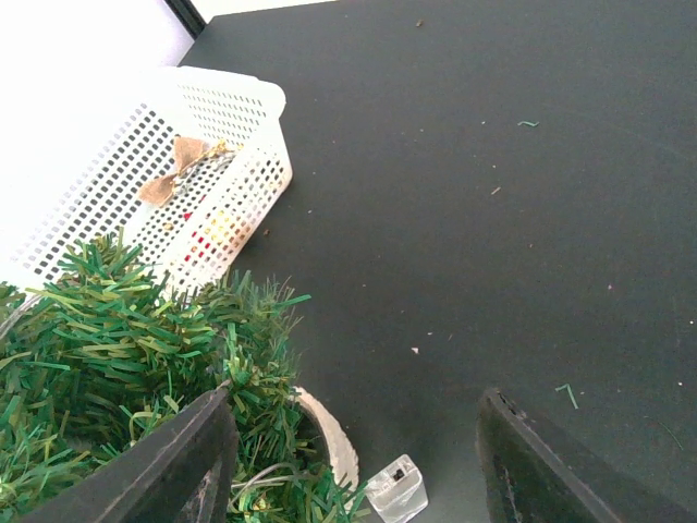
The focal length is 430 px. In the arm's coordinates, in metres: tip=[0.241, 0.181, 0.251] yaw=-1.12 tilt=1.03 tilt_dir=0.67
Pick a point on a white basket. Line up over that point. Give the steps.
White basket: pixel (192, 239)
Where the gripper would land: (479, 479)
Error right in the image ≈ -0.211 m
Error up in the image ≈ 0.193 m
Image right, in the arm's axes = (cos(yaw), sin(yaw)) = (cos(-1.12), sin(-1.12)) = (0.436, -0.900)
Image up, in the arm's axes = (-sin(yaw), cos(yaw)) = (0.900, 0.436)
Move = error right × image right + error up × image up = -0.211 × (0.436, -0.900) + 0.193 × (0.900, 0.436) = (0.082, 0.274) m
Target = tip + move = (0.241, 0.181) + (0.082, 0.274) = (0.323, 0.455) m
Distance to move = √(0.082² + 0.274²) = 0.286 m
Lined up before moving (within 0.02 m)? 0.286 ≥ 0.02, so no
